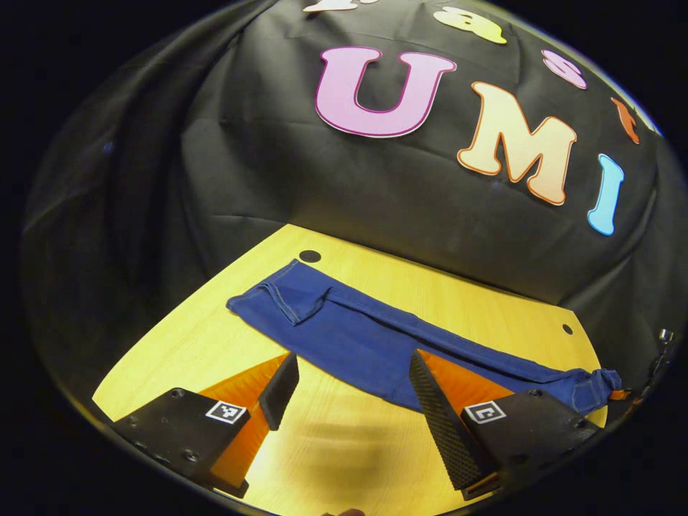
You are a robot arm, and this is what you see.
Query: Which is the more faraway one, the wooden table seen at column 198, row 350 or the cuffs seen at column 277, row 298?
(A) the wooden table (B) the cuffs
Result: B
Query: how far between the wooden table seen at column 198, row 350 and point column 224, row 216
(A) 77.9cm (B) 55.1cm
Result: B
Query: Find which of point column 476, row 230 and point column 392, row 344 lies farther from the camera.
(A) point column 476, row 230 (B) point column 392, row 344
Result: A
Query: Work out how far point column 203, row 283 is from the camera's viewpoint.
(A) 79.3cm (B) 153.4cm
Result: A
